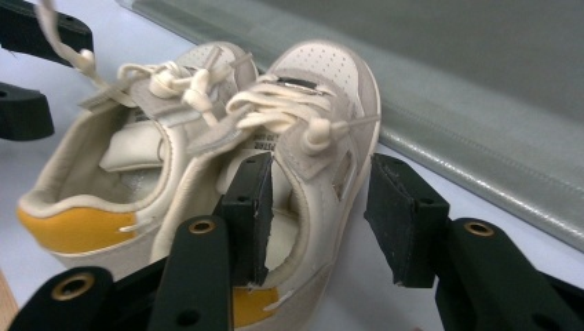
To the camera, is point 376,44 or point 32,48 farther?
point 376,44

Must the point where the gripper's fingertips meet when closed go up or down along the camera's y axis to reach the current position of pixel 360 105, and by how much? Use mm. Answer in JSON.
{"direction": "up", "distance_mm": 34}

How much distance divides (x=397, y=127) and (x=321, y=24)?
12.1 cm

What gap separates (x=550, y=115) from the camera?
0.169 metres

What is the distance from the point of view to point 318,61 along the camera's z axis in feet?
0.513

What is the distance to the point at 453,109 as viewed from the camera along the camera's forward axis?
0.179 metres

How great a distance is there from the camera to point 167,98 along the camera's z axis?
4.40 inches

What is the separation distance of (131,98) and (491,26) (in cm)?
24.2

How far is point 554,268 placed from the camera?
0.427 feet

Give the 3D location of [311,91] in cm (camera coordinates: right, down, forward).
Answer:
(0.8, -2.7, 11.0)

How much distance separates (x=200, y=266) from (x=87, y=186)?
0.075 m

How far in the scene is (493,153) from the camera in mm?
159

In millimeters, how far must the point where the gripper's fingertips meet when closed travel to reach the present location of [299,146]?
29

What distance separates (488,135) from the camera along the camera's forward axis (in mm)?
166

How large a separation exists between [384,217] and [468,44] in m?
0.186

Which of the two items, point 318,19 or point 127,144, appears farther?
point 318,19

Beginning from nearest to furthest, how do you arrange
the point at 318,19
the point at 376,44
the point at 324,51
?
the point at 324,51 → the point at 376,44 → the point at 318,19

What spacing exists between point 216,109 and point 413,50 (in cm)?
16.5

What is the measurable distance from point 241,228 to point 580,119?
19.9cm

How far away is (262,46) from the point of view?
236 millimetres

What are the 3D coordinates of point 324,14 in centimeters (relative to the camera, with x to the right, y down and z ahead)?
(2.8, -12.7, 25.1)

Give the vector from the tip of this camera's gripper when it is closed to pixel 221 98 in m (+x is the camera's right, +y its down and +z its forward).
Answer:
(-0.037, -0.033, 0.006)

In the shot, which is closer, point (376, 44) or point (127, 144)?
point (127, 144)

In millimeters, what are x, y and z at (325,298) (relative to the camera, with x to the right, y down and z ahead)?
(15, 60, 134)

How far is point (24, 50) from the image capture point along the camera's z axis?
0.479 feet

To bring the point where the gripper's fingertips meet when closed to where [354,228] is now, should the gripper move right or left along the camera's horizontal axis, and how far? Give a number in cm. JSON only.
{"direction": "right", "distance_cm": 2.3}

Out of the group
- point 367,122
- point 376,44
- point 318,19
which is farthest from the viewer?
point 318,19
